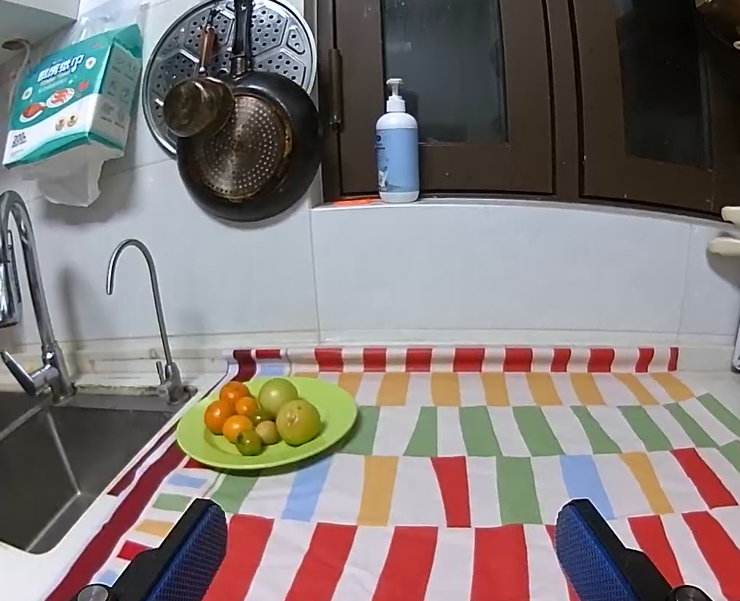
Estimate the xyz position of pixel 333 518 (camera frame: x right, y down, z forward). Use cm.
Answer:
(-3.3, 18.9, 35.9)

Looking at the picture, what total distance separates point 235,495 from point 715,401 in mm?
617

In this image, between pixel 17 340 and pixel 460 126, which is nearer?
pixel 460 126

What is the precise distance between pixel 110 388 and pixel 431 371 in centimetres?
55.7

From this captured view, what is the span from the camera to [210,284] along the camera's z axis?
0.70 m

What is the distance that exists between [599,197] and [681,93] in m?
0.27

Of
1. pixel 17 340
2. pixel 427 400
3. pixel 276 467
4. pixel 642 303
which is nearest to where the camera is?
pixel 276 467

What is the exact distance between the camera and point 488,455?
1.449 feet

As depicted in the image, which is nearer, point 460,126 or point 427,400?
point 427,400

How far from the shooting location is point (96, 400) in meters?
0.66

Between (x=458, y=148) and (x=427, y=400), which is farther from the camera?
(x=458, y=148)

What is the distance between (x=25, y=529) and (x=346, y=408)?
2.066 ft

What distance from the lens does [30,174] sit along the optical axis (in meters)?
0.59

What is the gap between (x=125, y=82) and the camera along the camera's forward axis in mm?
586

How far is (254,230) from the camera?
0.67 m

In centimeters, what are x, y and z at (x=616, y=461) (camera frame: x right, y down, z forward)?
(26.2, 16.3, 40.5)

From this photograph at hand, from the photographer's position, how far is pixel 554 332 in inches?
25.60

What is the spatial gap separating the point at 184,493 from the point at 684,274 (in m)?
0.76

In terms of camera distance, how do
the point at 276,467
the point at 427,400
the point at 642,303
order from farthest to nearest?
the point at 642,303 → the point at 427,400 → the point at 276,467

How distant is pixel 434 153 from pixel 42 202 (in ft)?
2.41

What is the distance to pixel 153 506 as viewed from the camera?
37.4 centimetres

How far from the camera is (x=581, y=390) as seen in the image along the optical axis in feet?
1.89

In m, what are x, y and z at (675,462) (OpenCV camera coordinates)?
(0.334, 0.164, 0.385)
